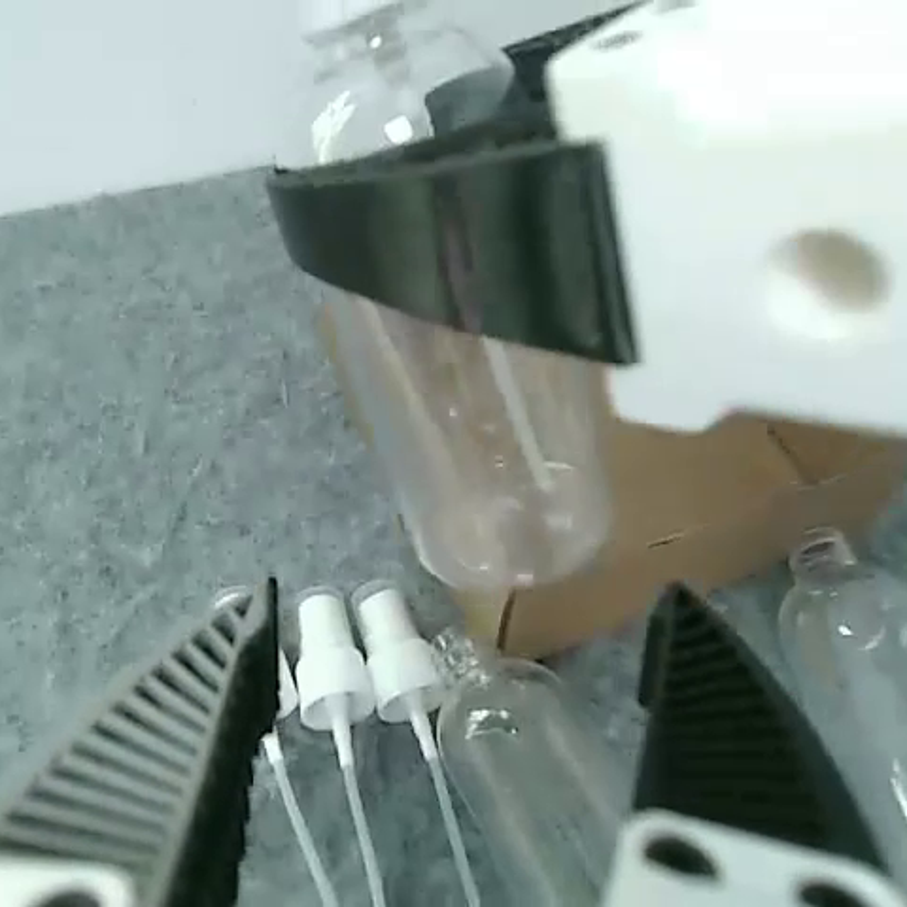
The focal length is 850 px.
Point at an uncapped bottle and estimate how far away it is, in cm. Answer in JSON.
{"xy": [526, 756], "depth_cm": 23.8}
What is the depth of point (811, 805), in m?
0.08
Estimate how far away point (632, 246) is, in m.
0.08
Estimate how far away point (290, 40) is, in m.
0.42
